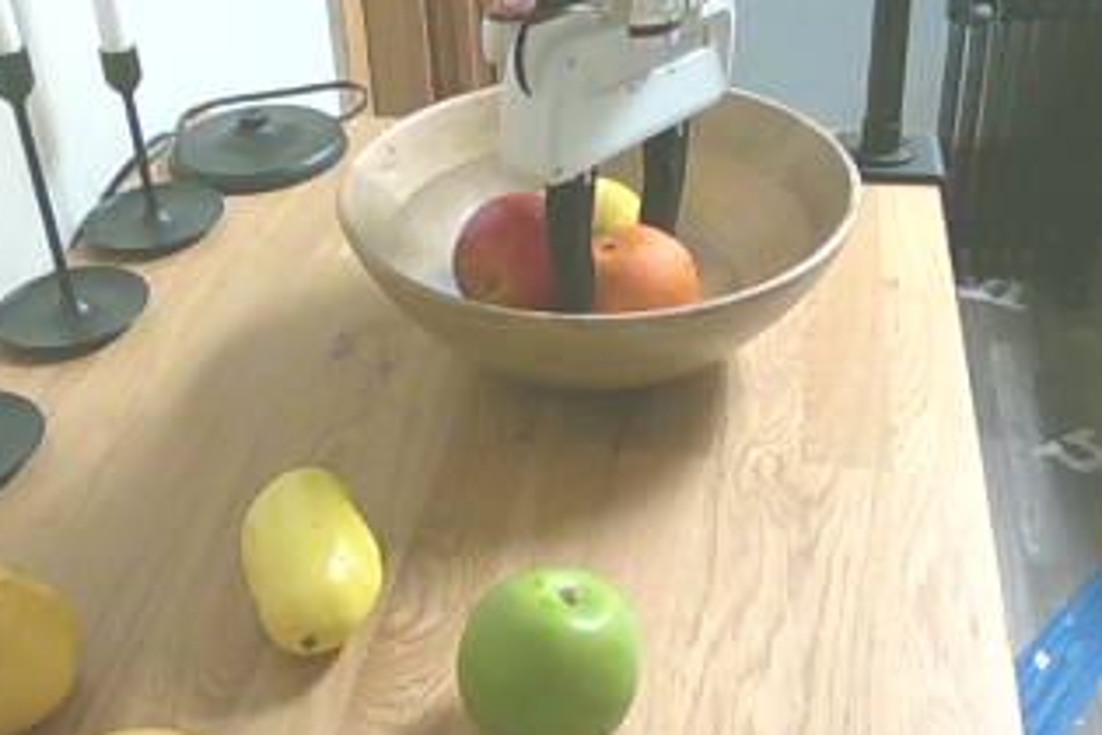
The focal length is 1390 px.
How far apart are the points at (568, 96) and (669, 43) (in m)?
0.11
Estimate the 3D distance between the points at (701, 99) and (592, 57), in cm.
13.3
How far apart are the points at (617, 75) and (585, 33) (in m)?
0.04
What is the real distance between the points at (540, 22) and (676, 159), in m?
0.17
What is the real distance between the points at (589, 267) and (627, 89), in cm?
10.1
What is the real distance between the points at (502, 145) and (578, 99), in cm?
4.6
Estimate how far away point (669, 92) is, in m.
0.79
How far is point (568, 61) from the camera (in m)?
0.69
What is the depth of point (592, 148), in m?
0.73
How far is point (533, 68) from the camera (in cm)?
69.3
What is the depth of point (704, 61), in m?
0.81
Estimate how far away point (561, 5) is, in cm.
70.0
